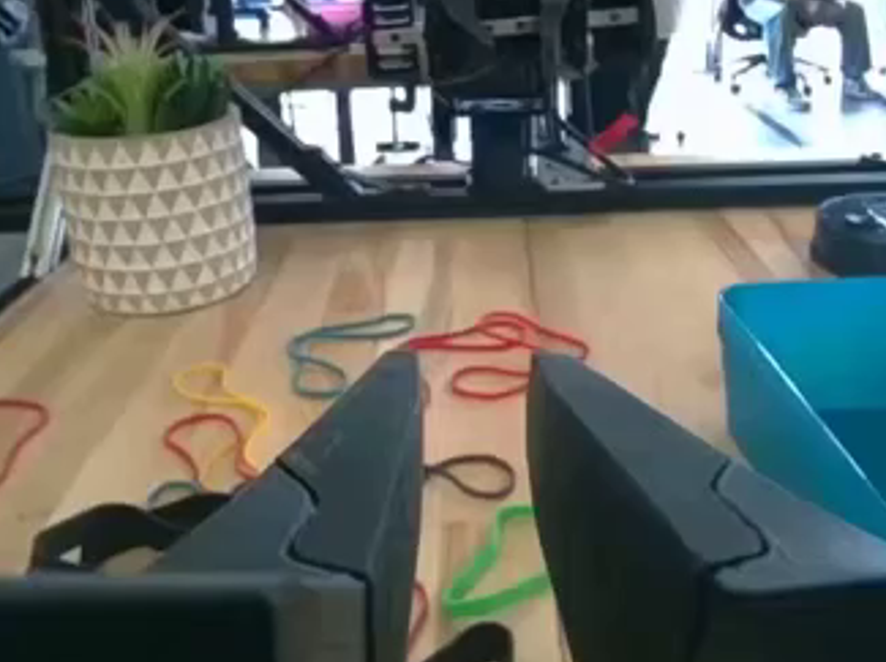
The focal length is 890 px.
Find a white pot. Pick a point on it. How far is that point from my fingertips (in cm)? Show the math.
Where the fingertips would meet: at (491, 397), depth ≈ 10.9 cm
White pot: at (151, 186), depth ≈ 57.4 cm
Ahead = object depth − fingertip depth = 57.4 − 10.9 = 46.5 cm
Right of the fingertips ≈ -17.4 cm
Down from the fingertips ≈ -5.7 cm
Total distance = √(ahead² + right² + down²) = √(46.5² + (-17.4)² + (-5.7)²) = 50.0 cm
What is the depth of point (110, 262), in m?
0.594
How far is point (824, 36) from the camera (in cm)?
451.4
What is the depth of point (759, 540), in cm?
6.3
